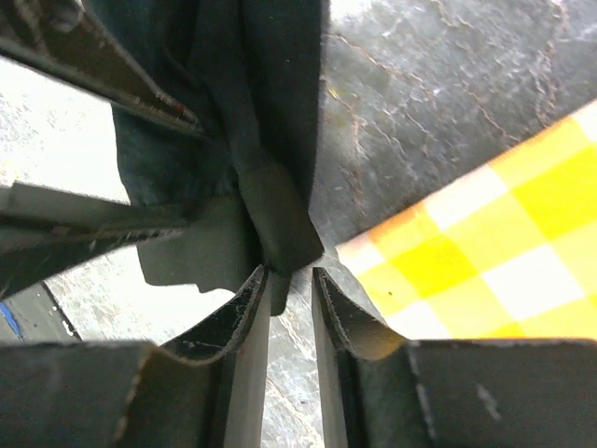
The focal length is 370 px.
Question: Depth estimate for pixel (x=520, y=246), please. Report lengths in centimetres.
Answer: about 13.5 cm

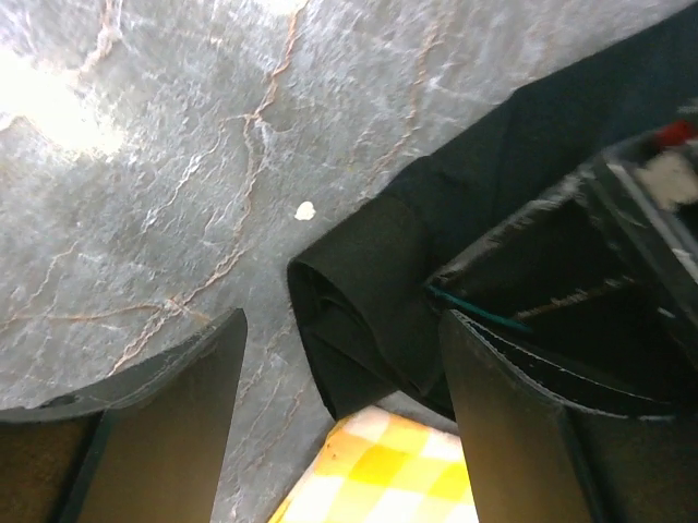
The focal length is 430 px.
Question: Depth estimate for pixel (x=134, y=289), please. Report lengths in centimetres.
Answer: about 14.1 cm

